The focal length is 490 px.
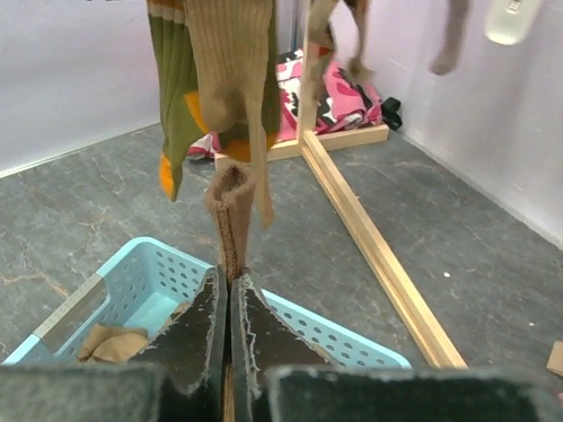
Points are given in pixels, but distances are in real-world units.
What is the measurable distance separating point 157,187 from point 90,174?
107 mm

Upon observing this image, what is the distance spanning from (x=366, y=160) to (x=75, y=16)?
47.8 centimetres

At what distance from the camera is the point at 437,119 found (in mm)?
745

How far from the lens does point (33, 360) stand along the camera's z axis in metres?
0.401

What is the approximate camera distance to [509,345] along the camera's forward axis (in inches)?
20.56

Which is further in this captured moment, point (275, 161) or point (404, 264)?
point (275, 161)

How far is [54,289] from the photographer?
540 mm

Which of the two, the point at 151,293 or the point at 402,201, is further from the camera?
the point at 402,201

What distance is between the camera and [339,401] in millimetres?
32

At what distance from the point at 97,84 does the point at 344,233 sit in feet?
1.539

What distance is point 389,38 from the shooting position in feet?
2.570

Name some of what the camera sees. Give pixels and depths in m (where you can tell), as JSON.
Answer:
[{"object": "tan sock", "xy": [231, 216]}, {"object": "basket", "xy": [155, 277], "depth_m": 0.518}]

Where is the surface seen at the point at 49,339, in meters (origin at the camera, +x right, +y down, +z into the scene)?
(-0.206, 0.114, 0.412)

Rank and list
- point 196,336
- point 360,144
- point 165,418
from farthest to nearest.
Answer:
point 360,144, point 196,336, point 165,418

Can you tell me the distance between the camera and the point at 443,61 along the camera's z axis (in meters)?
0.575

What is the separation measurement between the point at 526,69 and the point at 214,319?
630 millimetres

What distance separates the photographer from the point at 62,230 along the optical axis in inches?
23.89

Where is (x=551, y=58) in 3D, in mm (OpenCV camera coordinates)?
(306, -174, 588)
